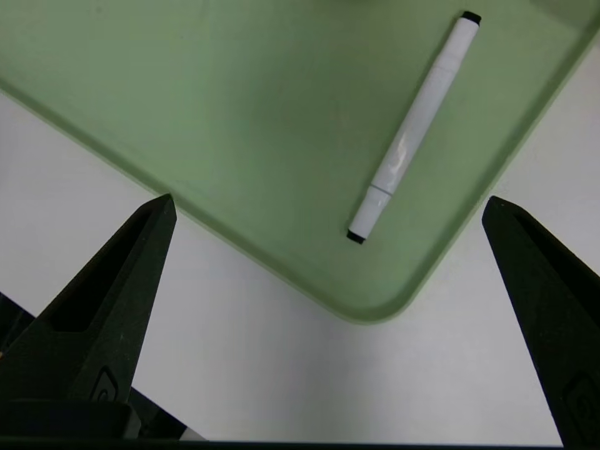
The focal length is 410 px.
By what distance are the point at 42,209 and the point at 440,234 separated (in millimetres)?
292

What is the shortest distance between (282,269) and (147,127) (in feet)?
0.46

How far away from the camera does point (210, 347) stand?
0.968ft

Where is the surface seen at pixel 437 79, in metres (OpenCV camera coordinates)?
(0.082, -0.087, 0.244)

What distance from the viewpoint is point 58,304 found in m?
0.08

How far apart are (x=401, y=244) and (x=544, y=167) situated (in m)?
0.10

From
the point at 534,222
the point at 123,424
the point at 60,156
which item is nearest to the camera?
the point at 123,424

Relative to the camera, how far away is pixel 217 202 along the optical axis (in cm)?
28.4

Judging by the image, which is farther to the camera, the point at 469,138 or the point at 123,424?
the point at 469,138

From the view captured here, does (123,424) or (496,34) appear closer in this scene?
(123,424)

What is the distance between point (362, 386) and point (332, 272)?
3.28 inches

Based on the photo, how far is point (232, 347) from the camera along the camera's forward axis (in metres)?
0.29

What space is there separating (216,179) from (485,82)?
7.29 inches

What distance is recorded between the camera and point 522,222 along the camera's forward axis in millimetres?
103

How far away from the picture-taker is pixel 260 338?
0.949 feet

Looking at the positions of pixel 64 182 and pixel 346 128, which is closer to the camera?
pixel 346 128

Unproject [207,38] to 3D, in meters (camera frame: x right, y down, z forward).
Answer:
(-0.063, -0.127, 0.275)

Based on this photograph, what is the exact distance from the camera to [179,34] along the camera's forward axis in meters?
0.28

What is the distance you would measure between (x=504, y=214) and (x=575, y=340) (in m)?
0.04

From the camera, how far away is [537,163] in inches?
10.09

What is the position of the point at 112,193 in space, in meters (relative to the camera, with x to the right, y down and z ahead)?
(-0.138, -0.023, 0.296)

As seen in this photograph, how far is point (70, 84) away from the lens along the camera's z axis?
291 millimetres

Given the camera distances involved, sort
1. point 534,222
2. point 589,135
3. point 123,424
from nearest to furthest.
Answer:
1. point 123,424
2. point 534,222
3. point 589,135
